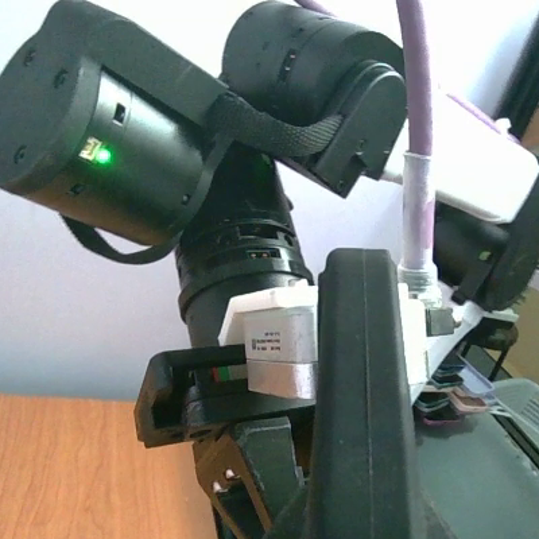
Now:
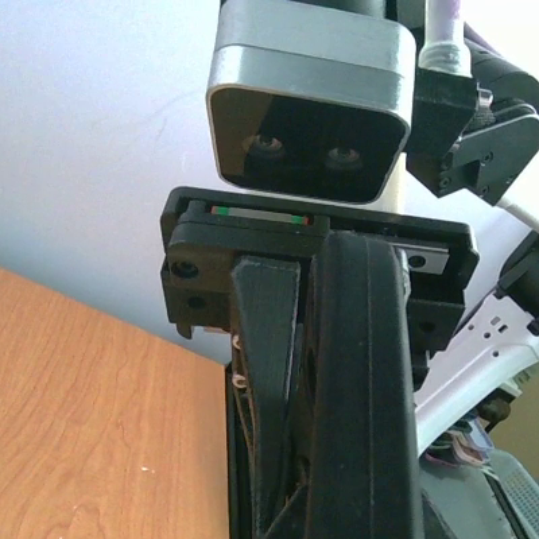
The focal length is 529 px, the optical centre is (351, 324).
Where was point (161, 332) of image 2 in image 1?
[119, 392]
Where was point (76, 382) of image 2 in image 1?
[33, 481]
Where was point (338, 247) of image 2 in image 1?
moved
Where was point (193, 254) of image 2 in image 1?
moved
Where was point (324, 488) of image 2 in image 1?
on the gripper
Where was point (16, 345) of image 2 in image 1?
out of view
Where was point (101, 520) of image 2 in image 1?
out of view
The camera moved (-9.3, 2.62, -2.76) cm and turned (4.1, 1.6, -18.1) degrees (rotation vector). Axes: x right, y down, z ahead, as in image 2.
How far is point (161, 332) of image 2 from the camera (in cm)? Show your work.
Match in image 1: (119, 392)
Lens distortion: small
Without the rotation = (119, 392) rotated by (-4.1, -1.6, 18.1) degrees = (84, 352)
Parallax in x = 84 - 161 = -77 px
Pixels from centre = 84 - 351 = -267 px
Depth = (focal length × move right - pixels from centre × move ahead) / parallax = (529 × (-9.3) - (-267) × (-2.76)) / (-77) = (-4919.7 - 736.92) / (-77) = -5656.62 / (-77) = 73.5 cm
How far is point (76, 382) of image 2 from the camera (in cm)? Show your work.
Match in image 1: (33, 481)
Lens distortion: small
Without the rotation = (33, 481) rotated by (-4.1, -1.6, 18.1) degrees = (-34, 412)
Parallax in x = -34 - 76 = -110 px
Pixels from centre = -34 - 351 = -385 px
Depth = (focal length × move right - pixels from centre × move ahead) / parallax = (529 × (-9.3) - (-385) × (-2.76)) / (-110) = (-4919.7 - 1062.6) / (-110) = -5982.3 / (-110) = 54.4 cm
